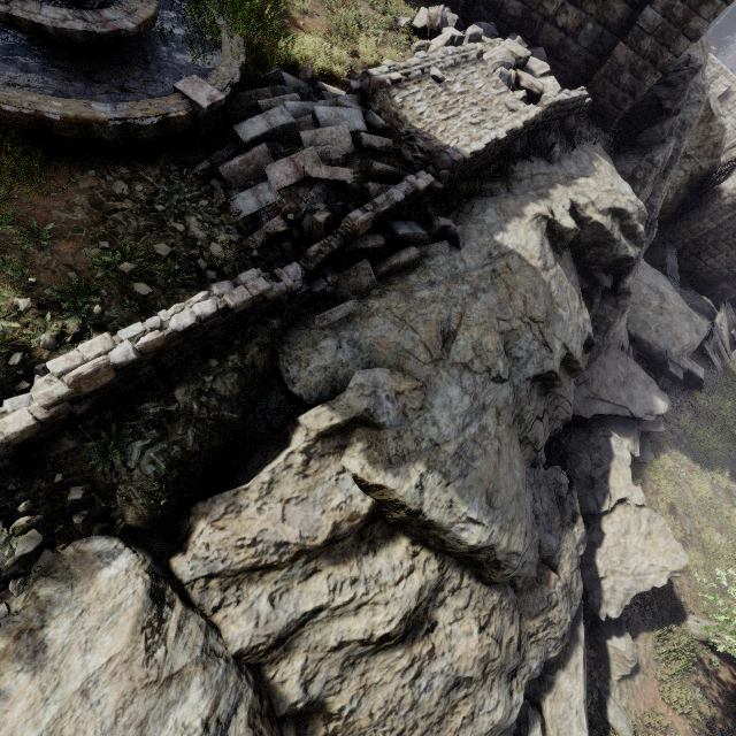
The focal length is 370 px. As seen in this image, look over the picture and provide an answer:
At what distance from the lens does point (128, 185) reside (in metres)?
4.20

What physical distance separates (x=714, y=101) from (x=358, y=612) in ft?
84.7

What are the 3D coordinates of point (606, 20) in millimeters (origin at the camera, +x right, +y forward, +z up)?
(5633, 8688, 8212)

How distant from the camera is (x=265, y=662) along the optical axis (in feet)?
11.9

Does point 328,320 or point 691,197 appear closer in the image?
point 328,320

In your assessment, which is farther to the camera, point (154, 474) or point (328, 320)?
point (328, 320)

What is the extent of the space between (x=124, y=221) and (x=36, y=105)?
123 centimetres

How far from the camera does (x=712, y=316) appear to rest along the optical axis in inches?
851

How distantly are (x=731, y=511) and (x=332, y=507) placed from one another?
19.1 meters

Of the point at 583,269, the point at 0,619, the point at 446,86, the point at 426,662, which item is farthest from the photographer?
the point at 583,269

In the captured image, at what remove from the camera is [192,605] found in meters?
3.35

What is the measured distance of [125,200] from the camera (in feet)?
13.5

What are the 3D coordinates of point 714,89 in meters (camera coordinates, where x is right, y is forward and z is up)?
(30.65, 32.53, 24.65)

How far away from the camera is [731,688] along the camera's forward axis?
11148mm

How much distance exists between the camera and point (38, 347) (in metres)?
3.25

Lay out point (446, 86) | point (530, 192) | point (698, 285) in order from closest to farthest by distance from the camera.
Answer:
point (446, 86) → point (530, 192) → point (698, 285)

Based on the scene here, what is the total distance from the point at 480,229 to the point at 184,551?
635 cm

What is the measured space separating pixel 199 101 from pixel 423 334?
12.8 feet

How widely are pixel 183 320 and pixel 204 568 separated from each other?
229 cm

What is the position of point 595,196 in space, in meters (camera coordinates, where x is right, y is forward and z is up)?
(5.20, 8.43, 3.94)

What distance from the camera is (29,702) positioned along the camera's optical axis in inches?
101

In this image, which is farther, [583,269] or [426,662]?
[583,269]

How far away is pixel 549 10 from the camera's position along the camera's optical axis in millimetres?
8891
